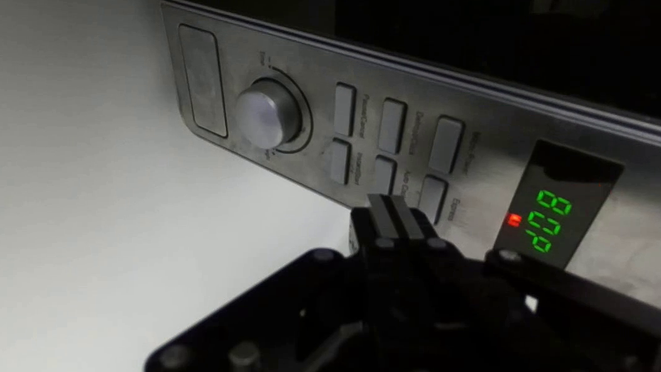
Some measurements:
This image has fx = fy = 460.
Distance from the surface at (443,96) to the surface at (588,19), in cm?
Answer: about 4.8 cm
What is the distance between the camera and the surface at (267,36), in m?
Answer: about 0.192 m
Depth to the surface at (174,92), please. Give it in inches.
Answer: about 10.6 in
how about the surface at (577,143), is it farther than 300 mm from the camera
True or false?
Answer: false
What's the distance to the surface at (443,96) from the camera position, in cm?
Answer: about 16.1 cm
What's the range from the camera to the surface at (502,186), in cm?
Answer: about 16.5 cm
